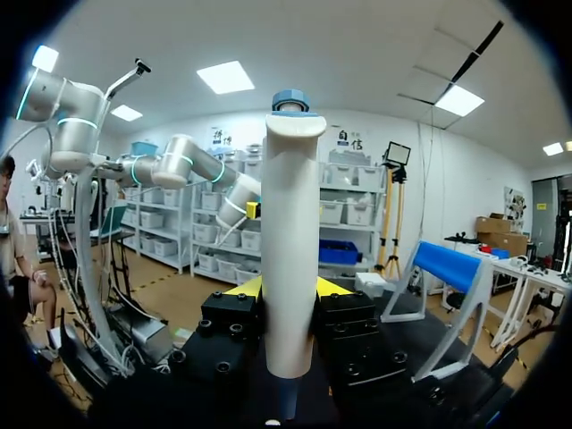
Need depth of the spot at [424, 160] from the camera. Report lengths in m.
About 2.275 m
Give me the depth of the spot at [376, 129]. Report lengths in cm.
About 241.0 cm
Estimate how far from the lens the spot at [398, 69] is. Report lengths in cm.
About 133.6 cm
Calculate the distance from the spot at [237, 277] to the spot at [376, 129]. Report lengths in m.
About 2.769 m
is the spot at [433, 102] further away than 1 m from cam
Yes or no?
Yes
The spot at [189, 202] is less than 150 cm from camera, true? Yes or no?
No
